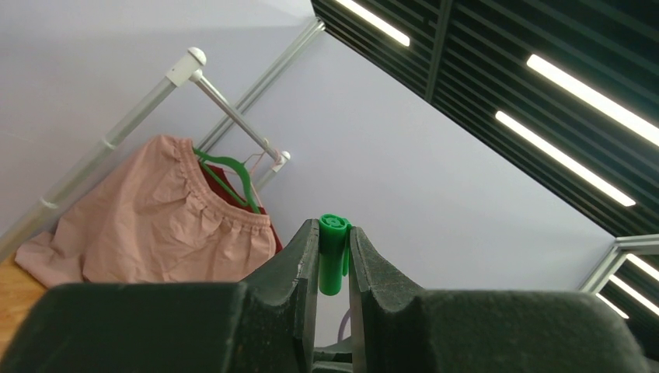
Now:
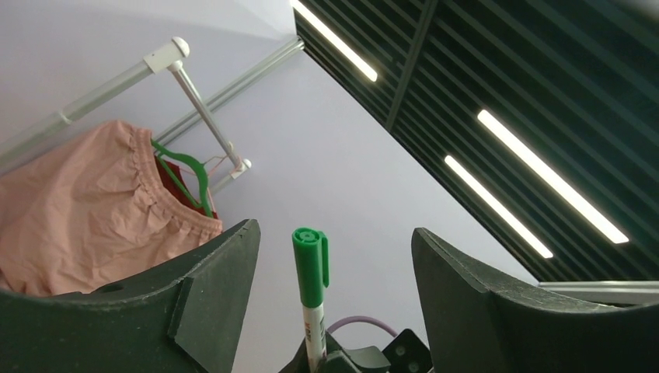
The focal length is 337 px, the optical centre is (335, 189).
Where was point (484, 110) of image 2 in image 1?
[533, 55]
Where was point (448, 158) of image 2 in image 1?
[500, 115]
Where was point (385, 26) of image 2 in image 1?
out of view
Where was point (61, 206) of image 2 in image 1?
[127, 221]
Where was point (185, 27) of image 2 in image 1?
[203, 32]
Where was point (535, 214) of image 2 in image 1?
[607, 160]
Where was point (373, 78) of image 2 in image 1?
[406, 43]
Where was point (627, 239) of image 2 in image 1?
out of view
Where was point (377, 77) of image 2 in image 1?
[410, 41]
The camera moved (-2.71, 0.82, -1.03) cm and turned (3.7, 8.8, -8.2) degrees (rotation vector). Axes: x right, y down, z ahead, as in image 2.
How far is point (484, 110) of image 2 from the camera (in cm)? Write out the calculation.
Match in image 1: (533, 55)
Lens distortion: small
With the camera's turn undone = (533, 55) rotated by (-3.7, -8.8, 8.2) degrees = (479, 112)
Parallax in x = 479 - 484 = -5 px, too small to triangulate
Estimated depth: about 222.5 cm
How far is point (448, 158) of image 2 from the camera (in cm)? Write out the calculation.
Match in image 1: (500, 115)
Lens distortion: small
With the camera's turn undone = (500, 115) rotated by (-3.7, -8.8, 8.2) degrees = (445, 160)
Parallax in x = 445 - 448 = -3 px, too small to triangulate
Estimated depth: about 299.6 cm
